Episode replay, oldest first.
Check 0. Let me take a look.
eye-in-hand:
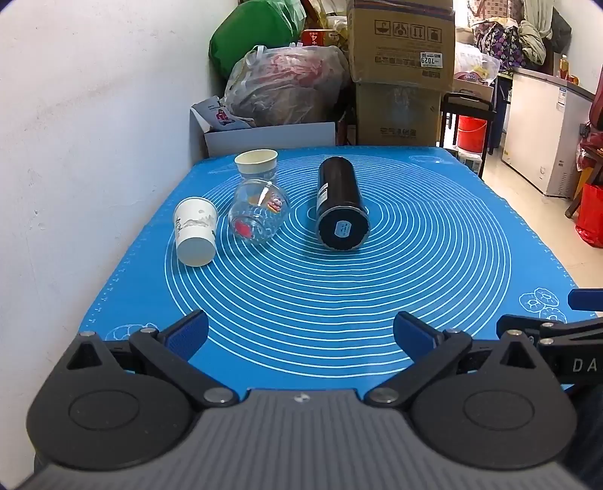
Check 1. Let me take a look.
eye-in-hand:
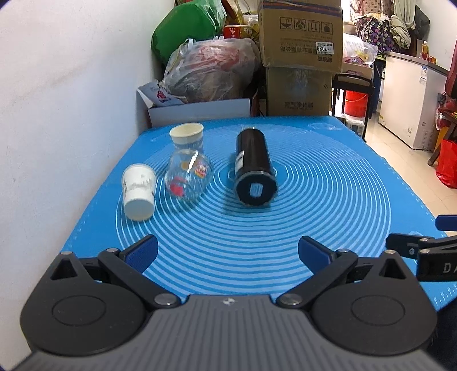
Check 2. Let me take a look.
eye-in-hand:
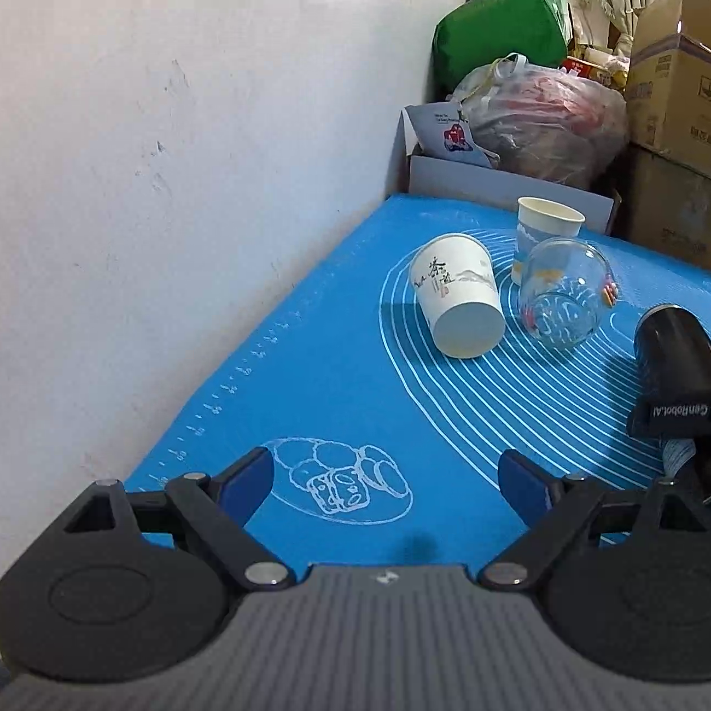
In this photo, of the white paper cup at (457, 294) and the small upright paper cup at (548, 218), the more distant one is the small upright paper cup.
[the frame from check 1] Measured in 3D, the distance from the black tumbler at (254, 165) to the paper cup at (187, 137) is 6.1 inches.
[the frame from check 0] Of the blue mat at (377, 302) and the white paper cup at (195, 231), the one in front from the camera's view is the blue mat.
